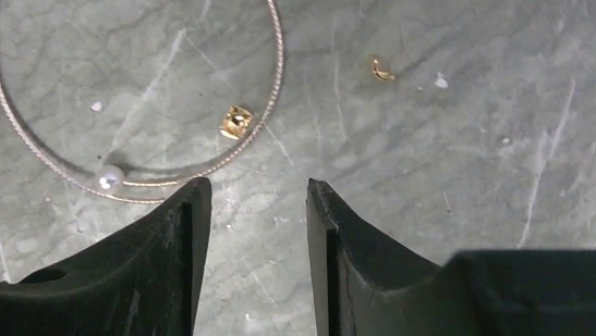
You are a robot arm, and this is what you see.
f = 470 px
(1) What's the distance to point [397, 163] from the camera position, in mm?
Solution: 196
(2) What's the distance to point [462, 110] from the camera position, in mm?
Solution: 188
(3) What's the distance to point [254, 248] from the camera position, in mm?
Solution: 209
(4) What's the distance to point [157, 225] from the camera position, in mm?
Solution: 104
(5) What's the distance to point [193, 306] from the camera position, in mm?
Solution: 127
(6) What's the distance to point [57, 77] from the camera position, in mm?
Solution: 176
